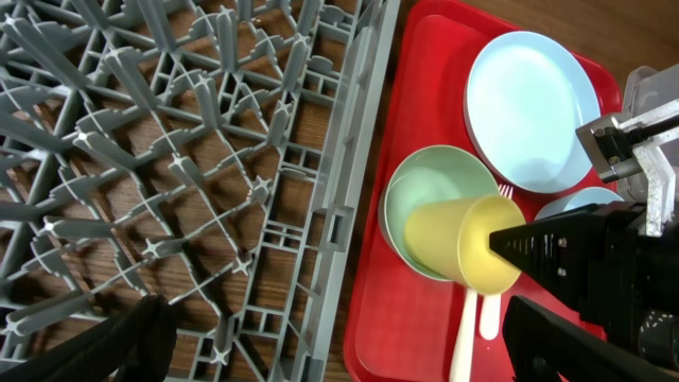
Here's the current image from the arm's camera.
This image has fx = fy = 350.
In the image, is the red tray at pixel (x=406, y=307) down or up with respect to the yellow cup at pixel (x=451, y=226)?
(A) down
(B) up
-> A
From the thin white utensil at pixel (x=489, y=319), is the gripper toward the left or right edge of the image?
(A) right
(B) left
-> B
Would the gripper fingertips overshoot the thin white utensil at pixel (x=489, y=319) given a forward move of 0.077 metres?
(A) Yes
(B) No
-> B
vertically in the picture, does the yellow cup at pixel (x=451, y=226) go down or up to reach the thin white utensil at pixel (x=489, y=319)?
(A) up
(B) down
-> B
